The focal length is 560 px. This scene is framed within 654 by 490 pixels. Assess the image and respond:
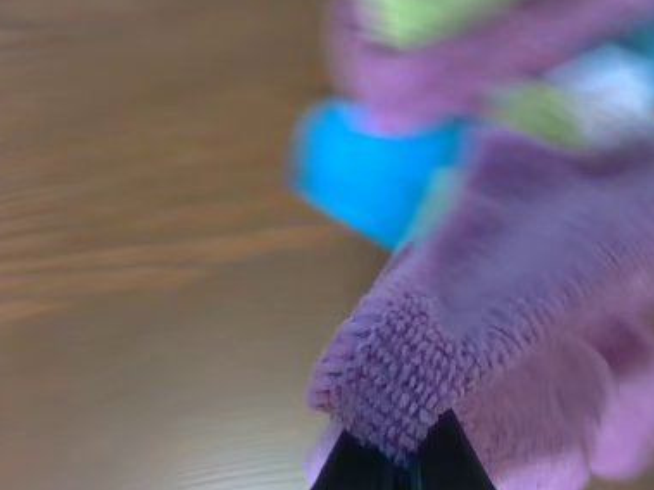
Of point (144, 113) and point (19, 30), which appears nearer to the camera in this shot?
point (144, 113)

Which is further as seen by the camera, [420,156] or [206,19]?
[206,19]

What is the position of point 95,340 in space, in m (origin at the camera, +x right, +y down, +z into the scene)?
(-0.160, 0.067, 0.418)

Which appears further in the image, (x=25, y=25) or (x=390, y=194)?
(x=25, y=25)

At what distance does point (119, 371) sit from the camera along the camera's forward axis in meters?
0.41

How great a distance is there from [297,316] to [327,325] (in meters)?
0.02

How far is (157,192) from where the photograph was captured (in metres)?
0.42

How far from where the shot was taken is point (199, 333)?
0.40m

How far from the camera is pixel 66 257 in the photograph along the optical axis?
1.416 ft

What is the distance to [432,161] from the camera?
36.2 centimetres

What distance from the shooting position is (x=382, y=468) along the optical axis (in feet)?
0.22

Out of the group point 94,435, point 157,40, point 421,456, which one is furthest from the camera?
point 157,40

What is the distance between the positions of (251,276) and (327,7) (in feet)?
0.68

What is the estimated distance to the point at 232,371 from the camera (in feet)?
1.29

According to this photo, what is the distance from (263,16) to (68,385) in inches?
11.86

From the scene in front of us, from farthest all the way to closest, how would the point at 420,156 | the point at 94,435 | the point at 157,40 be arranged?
the point at 157,40 > the point at 94,435 > the point at 420,156

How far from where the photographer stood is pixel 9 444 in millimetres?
421

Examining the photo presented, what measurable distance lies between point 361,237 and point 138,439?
0.667ft

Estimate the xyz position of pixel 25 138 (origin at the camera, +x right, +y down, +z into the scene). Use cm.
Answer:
(-22.8, -8.2, 45.2)

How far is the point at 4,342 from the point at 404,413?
43.2 cm

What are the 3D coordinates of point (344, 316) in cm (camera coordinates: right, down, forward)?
(1.3, 4.8, 38.2)

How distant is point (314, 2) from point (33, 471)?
0.39 metres

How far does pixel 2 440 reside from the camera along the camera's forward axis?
422 mm
